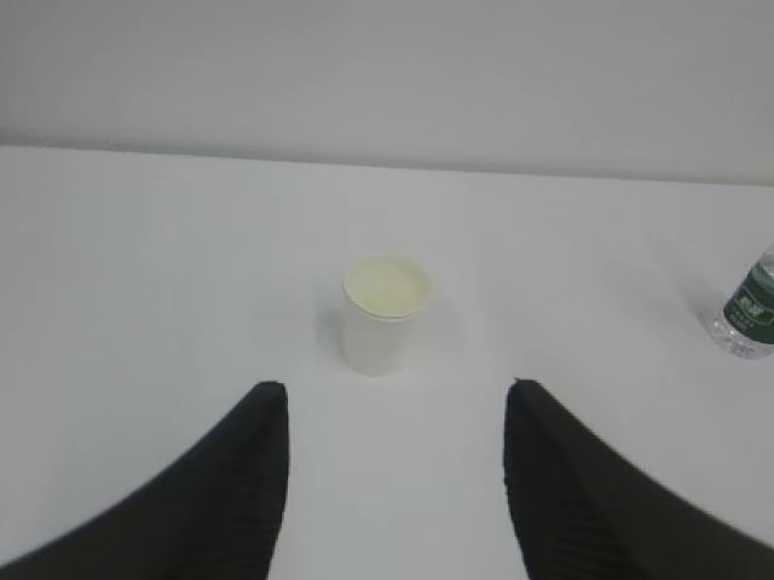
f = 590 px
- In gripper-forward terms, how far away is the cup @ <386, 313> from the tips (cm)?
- 33.7 cm
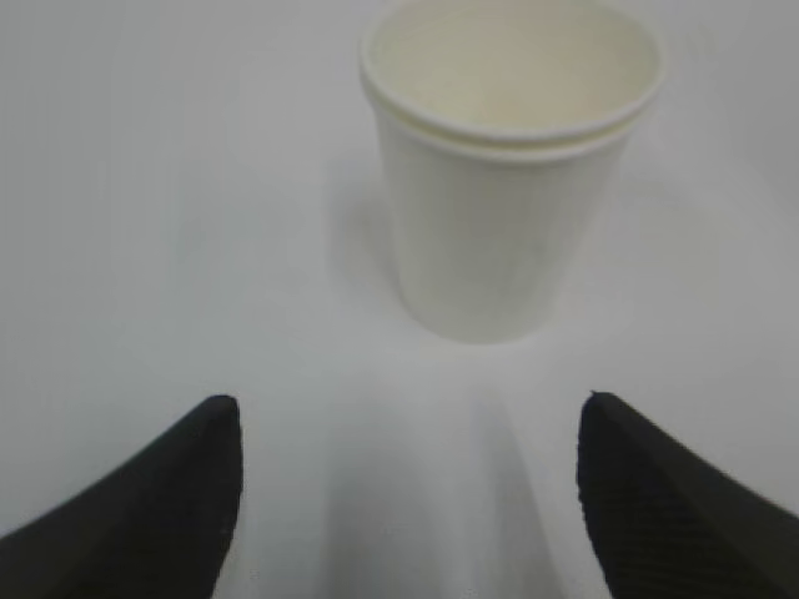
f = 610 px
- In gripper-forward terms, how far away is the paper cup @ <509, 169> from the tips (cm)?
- 2.7 cm
